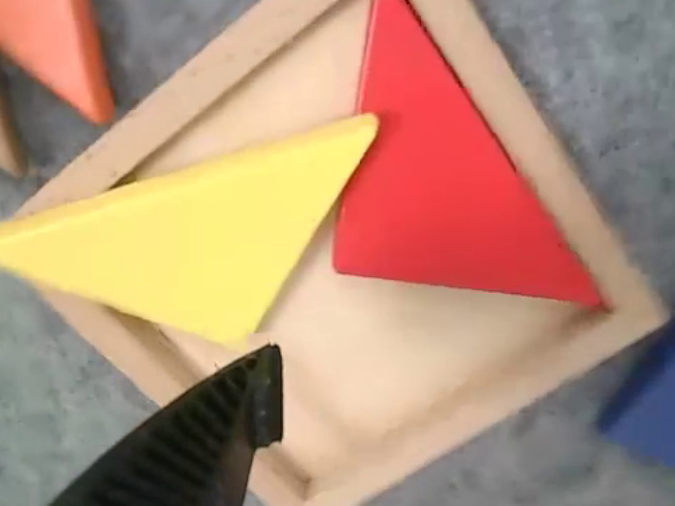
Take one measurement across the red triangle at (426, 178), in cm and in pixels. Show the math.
Actual size ≈ 4.5 cm
Endpoints: (333, 241), (494, 134)
Apparent size = √((494 − 333)² + (241 − 134)²) = 193 px
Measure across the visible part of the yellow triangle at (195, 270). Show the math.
Actual size ≈ 4.6 cm
Endpoints: (167, 174), (218, 344)
Apparent size = √((218 − 167)² + (344 − 174)²) = 177 px
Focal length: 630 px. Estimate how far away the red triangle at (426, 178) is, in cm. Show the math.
Depth = focal length × actual size ÷ apparent size = 630 × 4.5 ÷ 193 = 14.7 cm
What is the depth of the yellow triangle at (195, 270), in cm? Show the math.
Depth = focal length × actual size ÷ apparent size = 630 × 4.6 ÷ 177 = 16.4 cm
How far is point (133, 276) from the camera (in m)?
0.156
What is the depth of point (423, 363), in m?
0.177
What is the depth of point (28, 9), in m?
0.145
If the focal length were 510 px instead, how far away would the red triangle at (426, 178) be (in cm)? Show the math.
Depth = focal length × actual size ÷ apparent size = 510 × 4.5 ÷ 193 = 11.9 cm
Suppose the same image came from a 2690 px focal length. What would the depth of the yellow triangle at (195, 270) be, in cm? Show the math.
Depth = focal length × actual size ÷ apparent size = 2690 × 4.6 ÷ 177 = 69.9 cm
